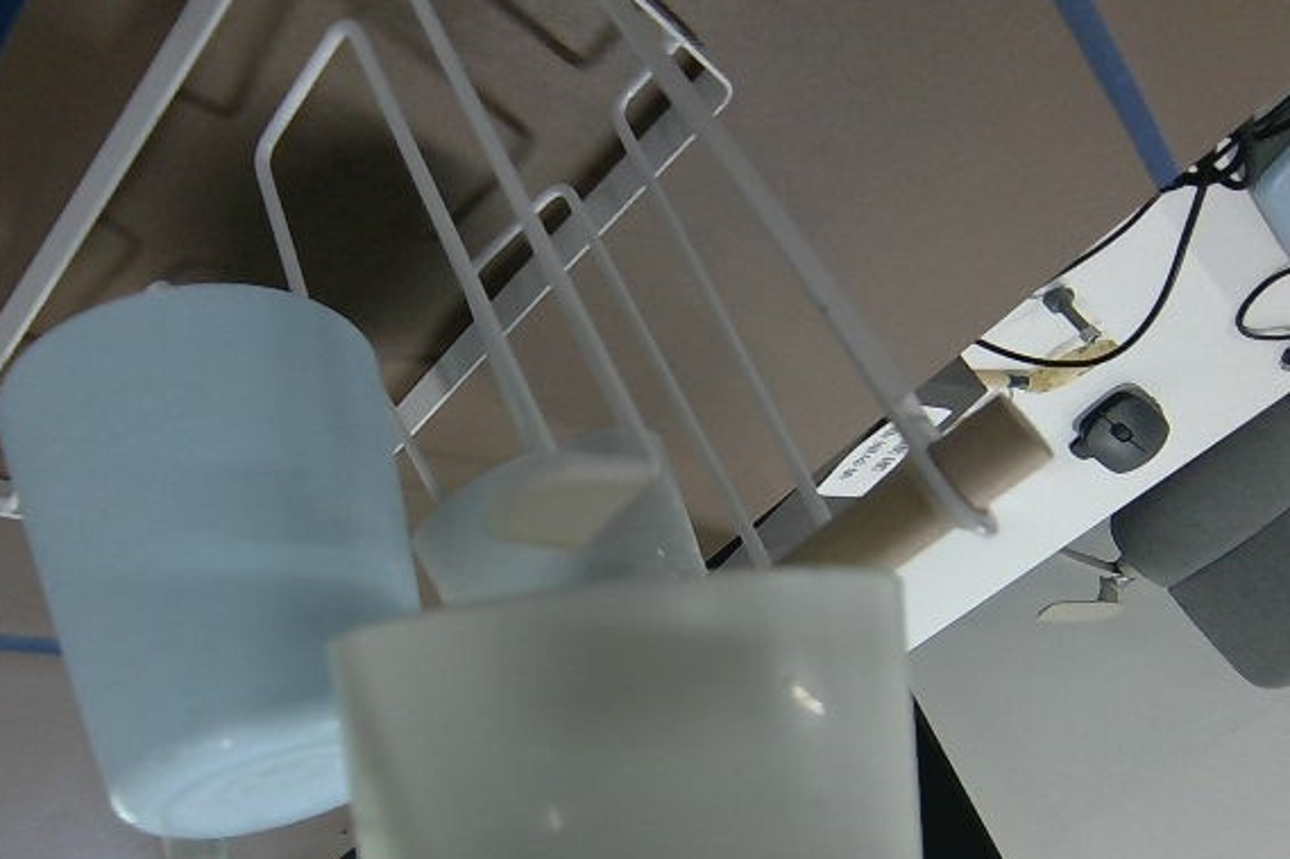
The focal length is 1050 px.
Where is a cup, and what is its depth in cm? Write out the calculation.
Location: (198, 436)
Endpoints: (158, 288), (303, 817)
Size in pixels = √((303 − 158)² + (817 − 288)²) = 549 px
Real size ≈ 9.9 cm
Depth = focal length × real size ÷ size in pixels = 1050 × 9.9 ÷ 549 = 18.9 cm
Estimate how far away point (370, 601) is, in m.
0.18
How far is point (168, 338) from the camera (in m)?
0.18
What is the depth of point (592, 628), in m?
0.10
